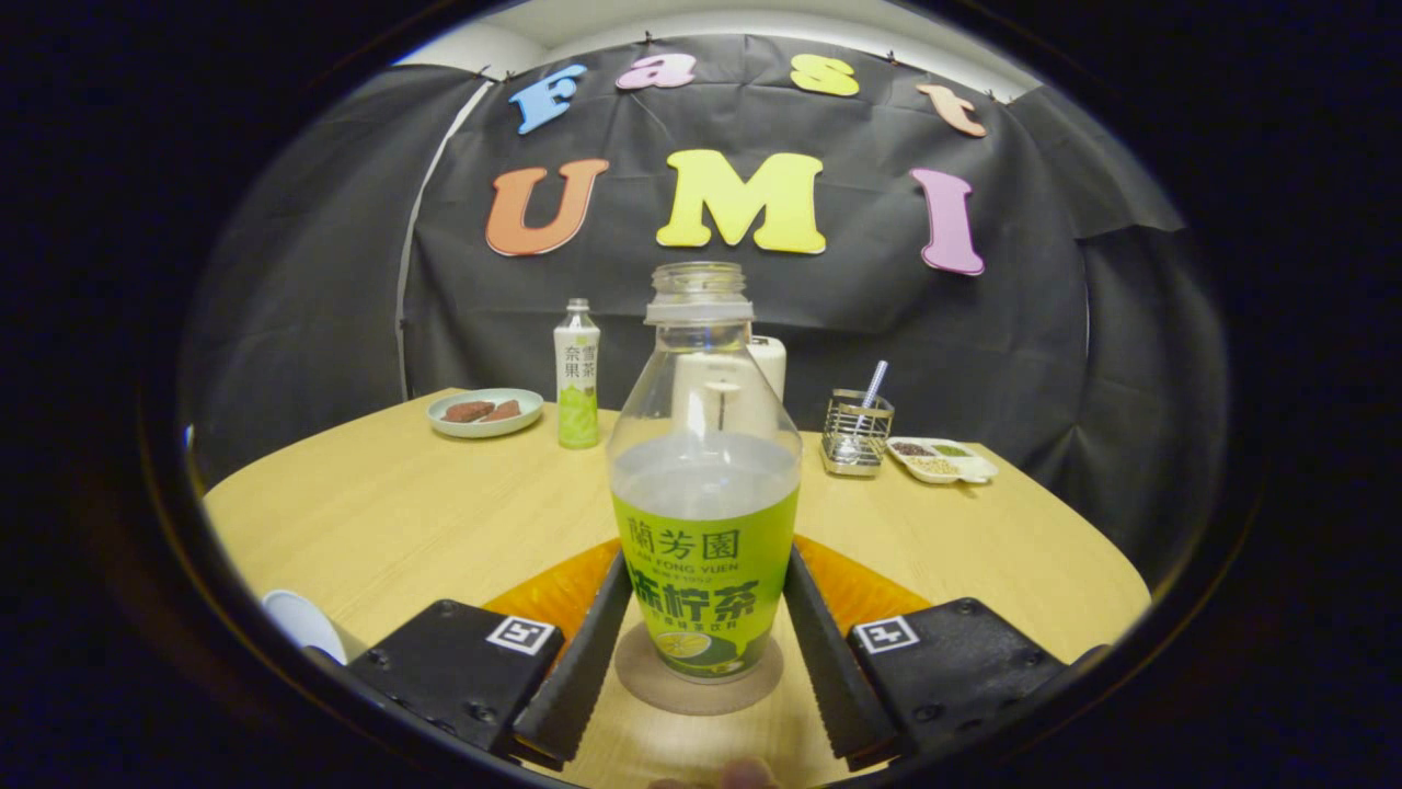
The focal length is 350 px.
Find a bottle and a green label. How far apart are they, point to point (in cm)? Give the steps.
Bottle: pixel (703, 442), depth ≈ 9.8 cm
Green label: pixel (708, 565), depth ≈ 9.5 cm
Offset in the image plane ≈ 4.4 cm
Depth offset = 9.8 − 9.5 = 0.3 cm
Total distance = √(offset in the image plane² + depth offset²) = √(4.4² + 0.3²) = 4.4 cm
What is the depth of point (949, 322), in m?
0.58
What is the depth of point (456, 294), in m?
0.67
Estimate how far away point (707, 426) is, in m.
0.10
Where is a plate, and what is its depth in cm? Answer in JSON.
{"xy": [455, 429], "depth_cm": 41.2}
